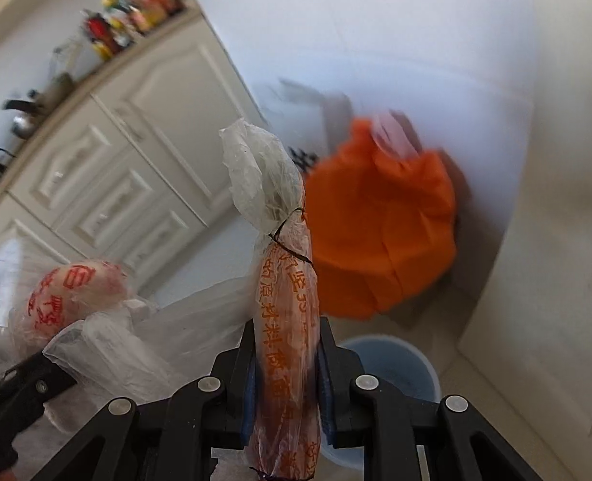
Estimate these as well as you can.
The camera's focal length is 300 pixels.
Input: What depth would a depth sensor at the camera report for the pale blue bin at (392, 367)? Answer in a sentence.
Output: That's 582 millimetres.
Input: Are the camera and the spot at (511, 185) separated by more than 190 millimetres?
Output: Yes.
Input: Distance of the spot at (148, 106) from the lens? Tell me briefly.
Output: 745 millimetres or so.
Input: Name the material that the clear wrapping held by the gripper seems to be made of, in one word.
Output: Plastic
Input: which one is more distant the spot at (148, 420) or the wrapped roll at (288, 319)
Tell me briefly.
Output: The wrapped roll at (288, 319), by depth.
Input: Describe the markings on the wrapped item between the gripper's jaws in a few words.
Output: Orange-red printed characters
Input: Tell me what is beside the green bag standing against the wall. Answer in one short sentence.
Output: The bag against the wall is orange, not green, and a pale round tub is beside it.
